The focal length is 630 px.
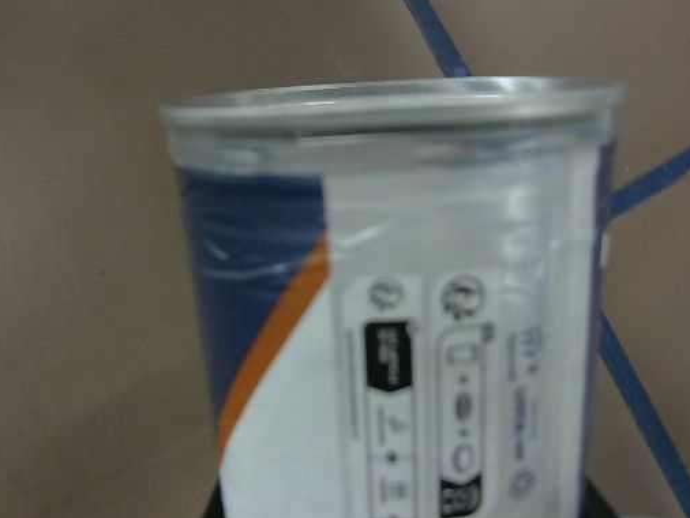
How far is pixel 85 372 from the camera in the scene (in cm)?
24.4

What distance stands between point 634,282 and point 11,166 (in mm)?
255

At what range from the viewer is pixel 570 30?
26.1 centimetres

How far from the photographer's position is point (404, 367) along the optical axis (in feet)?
0.348

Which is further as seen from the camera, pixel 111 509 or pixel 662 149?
pixel 662 149

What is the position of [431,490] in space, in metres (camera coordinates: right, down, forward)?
(0.015, 0.039, 0.107)

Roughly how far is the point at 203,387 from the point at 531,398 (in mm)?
155

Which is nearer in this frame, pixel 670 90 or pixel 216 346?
pixel 216 346

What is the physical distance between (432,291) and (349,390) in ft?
0.072

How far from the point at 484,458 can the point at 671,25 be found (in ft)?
0.777

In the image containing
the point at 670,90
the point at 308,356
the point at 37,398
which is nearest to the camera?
the point at 308,356

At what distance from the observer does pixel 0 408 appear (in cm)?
24.1

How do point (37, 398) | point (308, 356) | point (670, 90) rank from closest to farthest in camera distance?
1. point (308, 356)
2. point (37, 398)
3. point (670, 90)

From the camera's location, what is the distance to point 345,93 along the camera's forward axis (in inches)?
9.93

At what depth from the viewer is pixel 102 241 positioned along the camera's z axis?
24.4cm

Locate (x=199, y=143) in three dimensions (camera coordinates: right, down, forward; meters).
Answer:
(-0.034, -0.027, 0.147)

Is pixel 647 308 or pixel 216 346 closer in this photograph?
pixel 216 346

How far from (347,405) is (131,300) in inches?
6.42

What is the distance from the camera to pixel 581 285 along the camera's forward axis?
0.639 feet

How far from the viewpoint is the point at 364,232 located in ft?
0.345

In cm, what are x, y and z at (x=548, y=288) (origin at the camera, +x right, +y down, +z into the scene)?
(5.3, 0.8, 16.4)

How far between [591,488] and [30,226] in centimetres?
21.1

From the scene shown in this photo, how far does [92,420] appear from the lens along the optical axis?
245 millimetres
